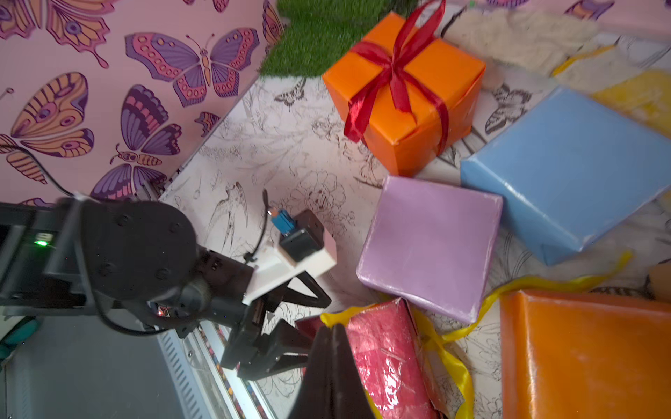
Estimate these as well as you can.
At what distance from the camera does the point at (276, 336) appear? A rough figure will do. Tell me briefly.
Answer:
Estimated at 20 cm.
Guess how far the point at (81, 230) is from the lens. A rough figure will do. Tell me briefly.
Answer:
Approximately 14 cm.
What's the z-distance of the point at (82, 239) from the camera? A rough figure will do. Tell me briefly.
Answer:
Roughly 13 cm.
